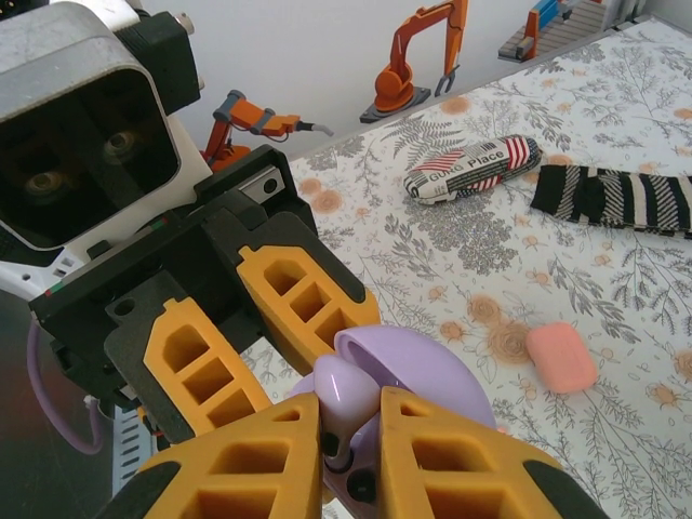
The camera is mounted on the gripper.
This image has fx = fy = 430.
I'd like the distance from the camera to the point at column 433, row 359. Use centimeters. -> 9.6 centimeters
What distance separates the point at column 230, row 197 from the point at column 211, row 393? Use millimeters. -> 63 millimeters
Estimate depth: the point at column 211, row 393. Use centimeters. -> 11.6 centimeters
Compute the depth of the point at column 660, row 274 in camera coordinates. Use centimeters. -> 40.2 centimeters
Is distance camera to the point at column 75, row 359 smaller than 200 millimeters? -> yes
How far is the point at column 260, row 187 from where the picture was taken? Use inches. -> 6.2 inches
